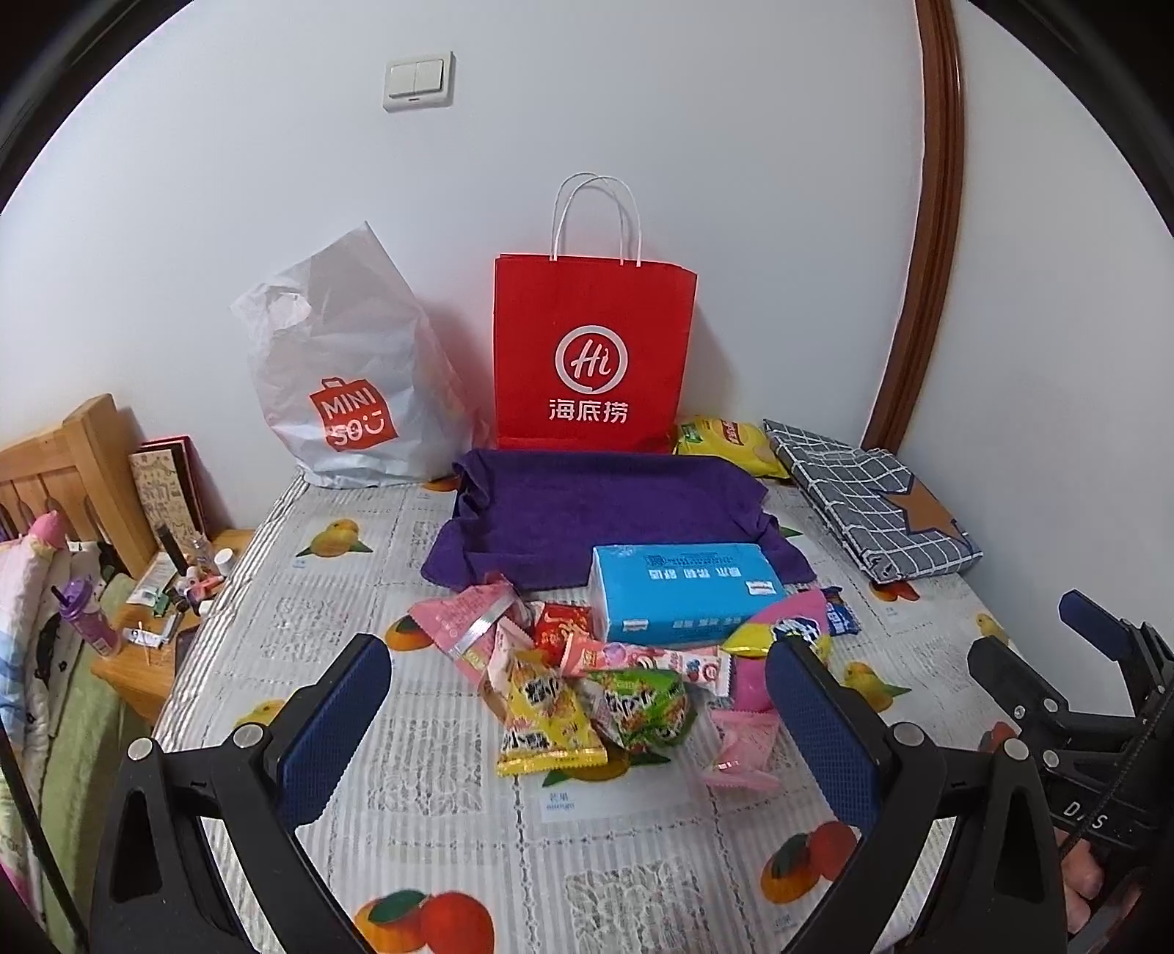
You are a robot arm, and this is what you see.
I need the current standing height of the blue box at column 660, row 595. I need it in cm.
It stands 5.9 cm high.
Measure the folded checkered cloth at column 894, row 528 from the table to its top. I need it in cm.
It's 5.3 cm tall.
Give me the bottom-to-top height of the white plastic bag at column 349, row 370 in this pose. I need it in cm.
I'd say 28.3 cm.
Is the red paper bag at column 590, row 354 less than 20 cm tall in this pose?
No
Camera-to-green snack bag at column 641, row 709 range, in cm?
25.9 cm, roughly.
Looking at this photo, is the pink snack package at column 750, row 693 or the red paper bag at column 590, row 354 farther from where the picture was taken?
It would be the red paper bag.
